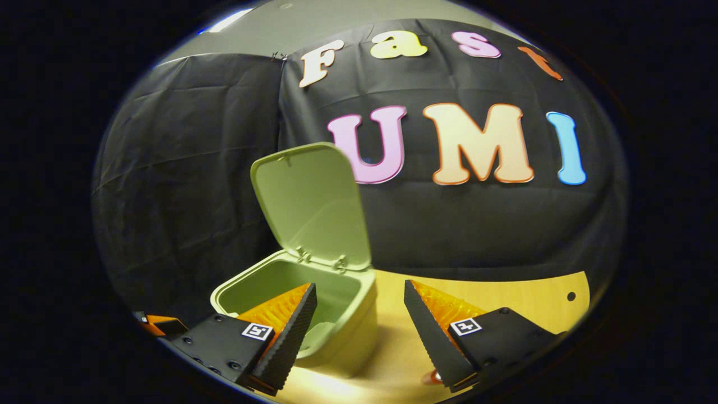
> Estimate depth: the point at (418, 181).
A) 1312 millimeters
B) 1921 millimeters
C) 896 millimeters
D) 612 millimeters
D)
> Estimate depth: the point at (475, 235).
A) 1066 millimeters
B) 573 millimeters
B)
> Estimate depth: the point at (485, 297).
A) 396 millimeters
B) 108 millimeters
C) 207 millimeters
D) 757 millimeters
A)
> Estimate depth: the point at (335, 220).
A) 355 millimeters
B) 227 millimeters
B)
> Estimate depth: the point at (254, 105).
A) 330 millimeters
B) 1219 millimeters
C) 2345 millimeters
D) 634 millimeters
D)
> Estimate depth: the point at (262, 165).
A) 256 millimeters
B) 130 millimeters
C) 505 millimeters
A)
